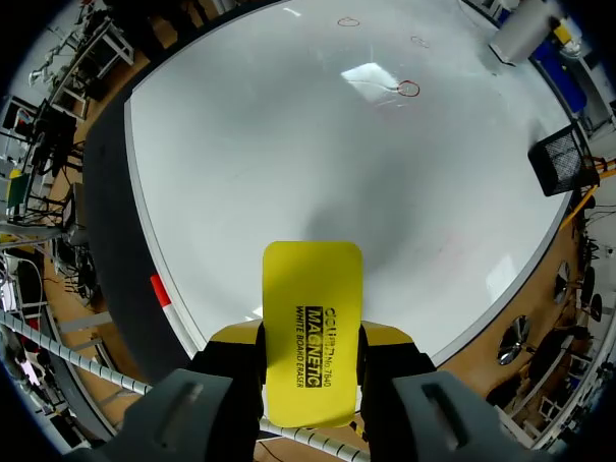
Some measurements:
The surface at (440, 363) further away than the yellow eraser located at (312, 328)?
Yes.
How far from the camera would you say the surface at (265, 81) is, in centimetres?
Approximately 20.2 centimetres.
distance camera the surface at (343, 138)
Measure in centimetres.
Approximately 18.9 centimetres.
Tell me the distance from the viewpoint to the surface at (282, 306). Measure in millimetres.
Approximately 94 millimetres.
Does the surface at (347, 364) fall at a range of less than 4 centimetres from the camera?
No.
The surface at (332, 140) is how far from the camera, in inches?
Approximately 7.5 inches.
